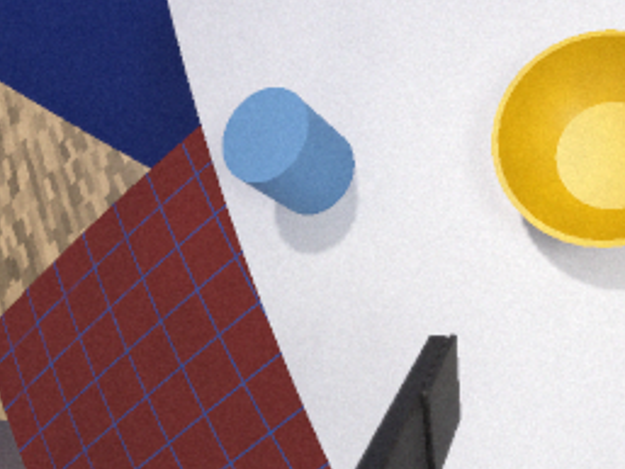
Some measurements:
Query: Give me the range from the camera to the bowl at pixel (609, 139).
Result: 32.7 centimeters
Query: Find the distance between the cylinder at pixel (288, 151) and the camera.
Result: 34.8 centimeters
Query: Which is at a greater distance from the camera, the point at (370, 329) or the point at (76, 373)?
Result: The point at (76, 373)
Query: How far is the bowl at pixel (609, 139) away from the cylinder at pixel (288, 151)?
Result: 14.9 centimeters
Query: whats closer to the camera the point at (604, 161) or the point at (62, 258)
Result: The point at (604, 161)
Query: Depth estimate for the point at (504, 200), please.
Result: 34.8 centimeters
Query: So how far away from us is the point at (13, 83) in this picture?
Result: 77.7 centimeters
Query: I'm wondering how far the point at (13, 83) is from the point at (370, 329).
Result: 58.3 centimeters
